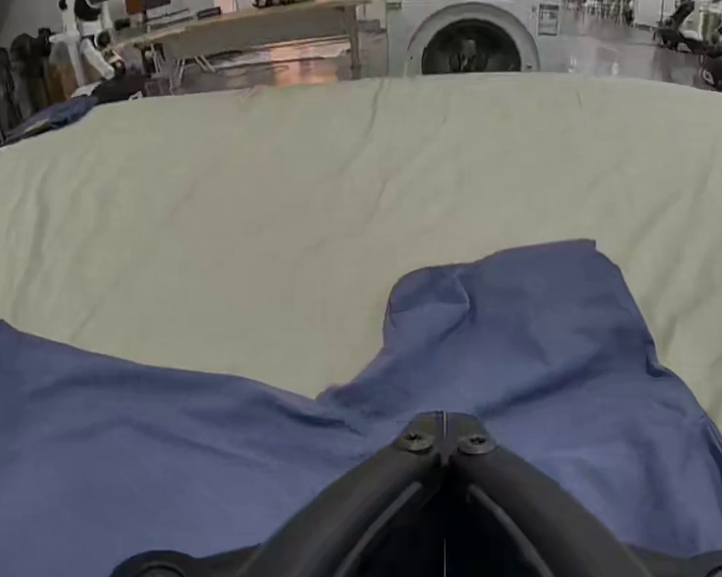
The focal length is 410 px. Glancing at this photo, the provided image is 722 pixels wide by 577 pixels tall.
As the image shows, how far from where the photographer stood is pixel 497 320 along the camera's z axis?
26.6 centimetres

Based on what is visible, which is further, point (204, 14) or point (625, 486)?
point (204, 14)

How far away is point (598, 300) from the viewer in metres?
0.251

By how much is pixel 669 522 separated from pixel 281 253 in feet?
1.126

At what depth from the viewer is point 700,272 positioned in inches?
10.23

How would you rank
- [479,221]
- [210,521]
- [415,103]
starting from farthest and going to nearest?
[415,103]
[479,221]
[210,521]

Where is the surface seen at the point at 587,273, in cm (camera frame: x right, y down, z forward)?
(16.3, -0.8, 26.8)

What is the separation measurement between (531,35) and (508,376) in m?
1.317

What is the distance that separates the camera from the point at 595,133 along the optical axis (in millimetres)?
474

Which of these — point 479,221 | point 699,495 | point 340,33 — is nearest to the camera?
point 699,495

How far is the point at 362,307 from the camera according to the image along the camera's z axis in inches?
12.01

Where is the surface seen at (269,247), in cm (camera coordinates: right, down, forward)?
(-8.4, -3.6, 37.2)

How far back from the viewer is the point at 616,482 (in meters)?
0.173

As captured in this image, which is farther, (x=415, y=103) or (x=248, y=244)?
(x=415, y=103)

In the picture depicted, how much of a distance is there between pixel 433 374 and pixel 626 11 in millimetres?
7787

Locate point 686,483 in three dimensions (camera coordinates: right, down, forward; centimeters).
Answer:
(16.1, 11.1, 15.5)

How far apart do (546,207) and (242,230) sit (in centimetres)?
29.8

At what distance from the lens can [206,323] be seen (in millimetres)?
313

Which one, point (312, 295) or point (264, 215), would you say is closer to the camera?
point (312, 295)

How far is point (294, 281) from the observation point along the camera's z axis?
33.5 centimetres

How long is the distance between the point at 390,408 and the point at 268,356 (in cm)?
9.6

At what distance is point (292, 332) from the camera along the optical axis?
0.973 feet

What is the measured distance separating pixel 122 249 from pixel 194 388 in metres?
0.226
